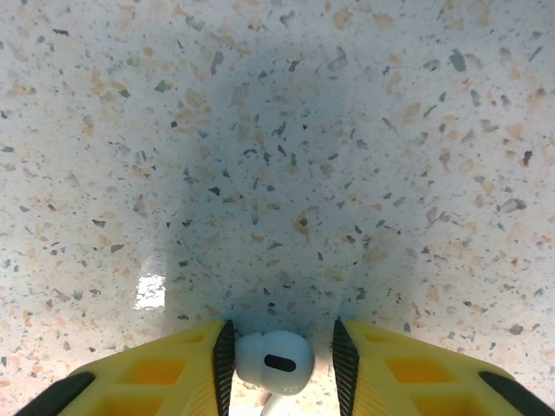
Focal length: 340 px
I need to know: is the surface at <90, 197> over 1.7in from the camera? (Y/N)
Y

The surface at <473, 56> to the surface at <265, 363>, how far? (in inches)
3.4in

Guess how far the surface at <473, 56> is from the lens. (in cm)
7.5cm

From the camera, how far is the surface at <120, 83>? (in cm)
7.6cm

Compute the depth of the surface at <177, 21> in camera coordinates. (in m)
0.073m

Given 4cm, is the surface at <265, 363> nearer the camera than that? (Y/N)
N

